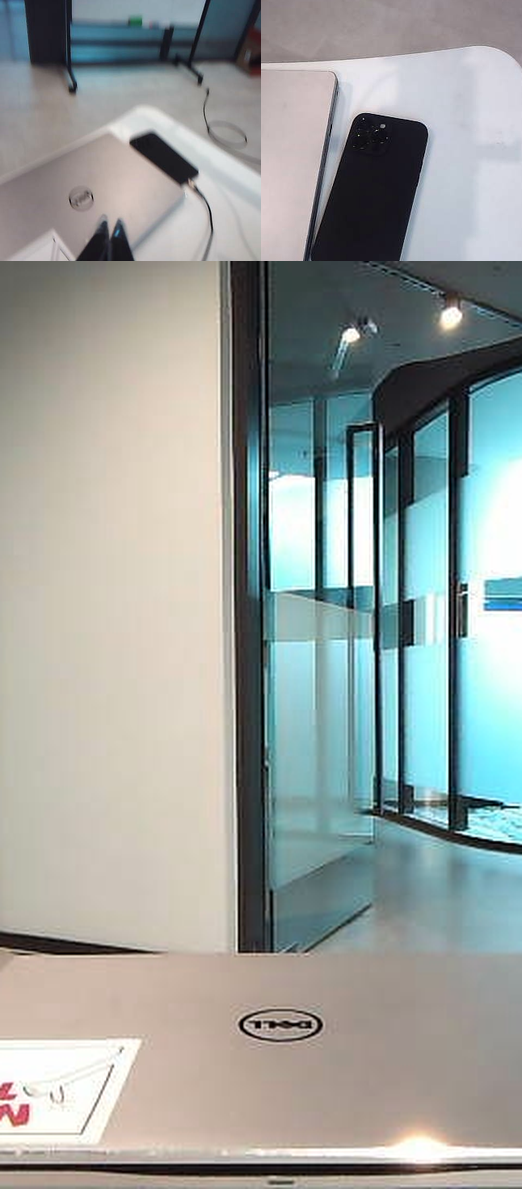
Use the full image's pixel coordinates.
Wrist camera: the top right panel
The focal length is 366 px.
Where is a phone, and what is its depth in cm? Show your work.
Position in the image: (372, 195)
Endpoints: (332, 188), (411, 208)
Span in pixels = √((411 − 332)² + (208 − 188)²) = 81 px
Real span ≈ 7.9 cm
Depth = focal length × real span / span in pixels = 366 × 7.9 / 81 = 35.7 cm
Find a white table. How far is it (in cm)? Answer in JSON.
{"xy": [469, 192], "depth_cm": 34.9}
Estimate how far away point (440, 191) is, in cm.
35.4
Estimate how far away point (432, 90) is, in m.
0.40
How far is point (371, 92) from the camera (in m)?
0.41
